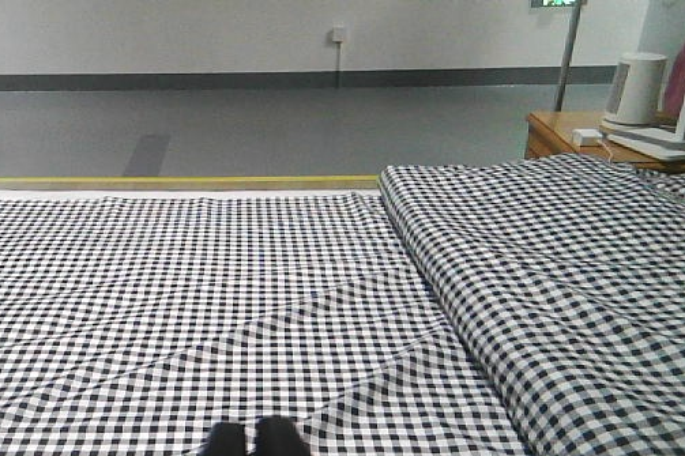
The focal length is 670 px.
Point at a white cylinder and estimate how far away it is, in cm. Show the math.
Pixel: (635, 95)
Opposite edges: (628, 125), (642, 52)
Apparent size = √((642 − 628)² + (125 − 52)²) = 74 px
Actual size ≈ 18.6 cm
Depth = focal length × actual size / apparent size = 670 × 18.6 / 74 = 168.4 cm
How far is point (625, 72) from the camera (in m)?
1.77
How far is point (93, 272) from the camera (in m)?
1.15
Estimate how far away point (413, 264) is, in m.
1.15
